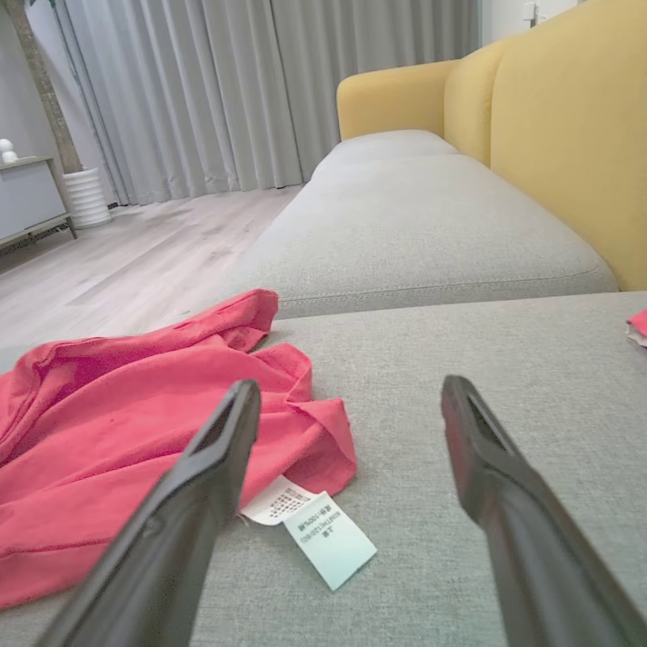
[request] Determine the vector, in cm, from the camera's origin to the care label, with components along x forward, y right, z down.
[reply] (18.8, -0.7, 7.4)
